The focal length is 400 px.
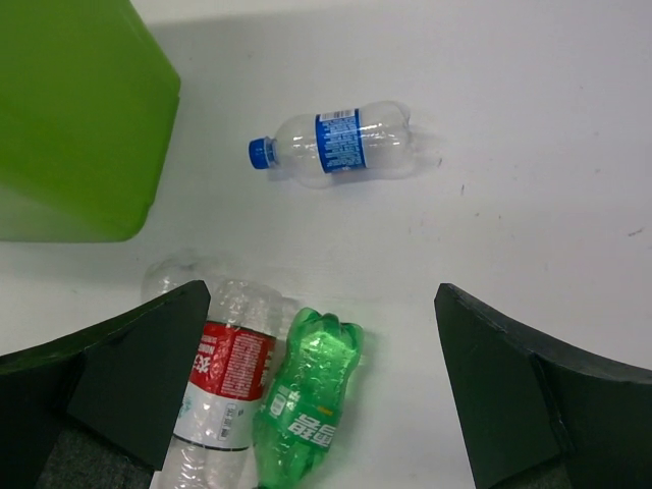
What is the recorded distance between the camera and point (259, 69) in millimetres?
482

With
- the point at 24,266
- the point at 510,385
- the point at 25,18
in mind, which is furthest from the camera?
the point at 24,266

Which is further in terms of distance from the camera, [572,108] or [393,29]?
[393,29]

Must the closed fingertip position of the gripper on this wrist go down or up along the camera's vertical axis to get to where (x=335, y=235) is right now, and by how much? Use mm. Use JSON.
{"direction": "up", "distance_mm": 25}

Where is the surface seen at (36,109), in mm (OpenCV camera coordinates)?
(-227, -100, 300)

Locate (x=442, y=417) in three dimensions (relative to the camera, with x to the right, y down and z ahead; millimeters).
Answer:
(87, 141, 319)

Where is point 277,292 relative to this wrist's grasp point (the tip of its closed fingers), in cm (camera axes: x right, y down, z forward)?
(-4.9, 3.0, 23.2)

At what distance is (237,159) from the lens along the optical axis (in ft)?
1.45

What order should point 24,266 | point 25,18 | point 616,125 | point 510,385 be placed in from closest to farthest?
point 510,385
point 25,18
point 616,125
point 24,266

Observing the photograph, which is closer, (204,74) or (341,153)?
(341,153)

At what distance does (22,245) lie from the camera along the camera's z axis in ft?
1.51

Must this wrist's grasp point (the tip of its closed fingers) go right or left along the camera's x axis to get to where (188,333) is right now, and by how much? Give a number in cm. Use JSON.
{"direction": "left", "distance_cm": 4.3}

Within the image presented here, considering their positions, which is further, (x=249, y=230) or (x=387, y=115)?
(x=249, y=230)

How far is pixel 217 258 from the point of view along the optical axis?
0.41 m

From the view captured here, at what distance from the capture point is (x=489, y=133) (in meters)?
0.40

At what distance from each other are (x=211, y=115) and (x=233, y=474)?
37.5 centimetres

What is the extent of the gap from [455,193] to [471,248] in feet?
0.19

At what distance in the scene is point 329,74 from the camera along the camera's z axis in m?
0.46

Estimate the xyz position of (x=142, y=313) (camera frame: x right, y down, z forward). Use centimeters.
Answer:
(-5.3, 2.0, 10.9)

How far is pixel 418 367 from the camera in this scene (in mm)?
335

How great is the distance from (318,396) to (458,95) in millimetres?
328

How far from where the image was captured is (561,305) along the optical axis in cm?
33.0

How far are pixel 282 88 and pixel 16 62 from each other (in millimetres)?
252

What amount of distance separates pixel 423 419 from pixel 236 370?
0.506 ft

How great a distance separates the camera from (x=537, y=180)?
14.59 inches

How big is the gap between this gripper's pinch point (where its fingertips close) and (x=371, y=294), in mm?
220

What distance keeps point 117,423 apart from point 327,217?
1.039ft
